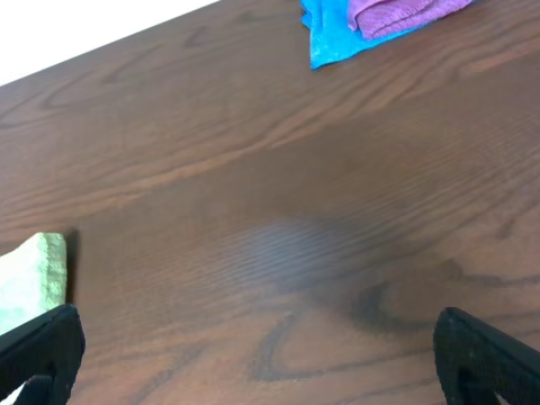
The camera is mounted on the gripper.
Are my fingertips within 82cm of the purple cloth at (x=383, y=17)? True or false?
Answer:
True.
how far to the blue cloth at (x=338, y=43) from the fingertips
Roughly is fine. Use a full sentence.
Answer:
The distance from the fingertips to the blue cloth at (x=338, y=43) is 44cm.
